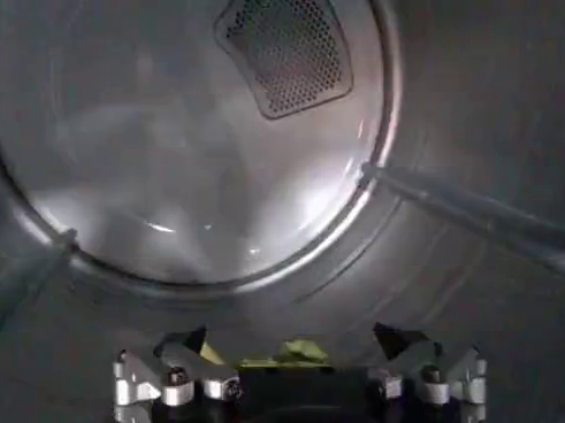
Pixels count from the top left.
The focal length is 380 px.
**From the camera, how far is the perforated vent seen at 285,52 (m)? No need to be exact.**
roughly 0.56 m

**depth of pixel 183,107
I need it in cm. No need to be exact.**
roughly 58 cm

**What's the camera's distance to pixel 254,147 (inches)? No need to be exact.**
roughly 24 in

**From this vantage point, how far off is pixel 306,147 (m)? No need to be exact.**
roughly 0.62 m

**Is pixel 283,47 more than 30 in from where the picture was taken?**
no

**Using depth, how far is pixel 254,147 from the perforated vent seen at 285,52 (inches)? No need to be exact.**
roughly 6 in

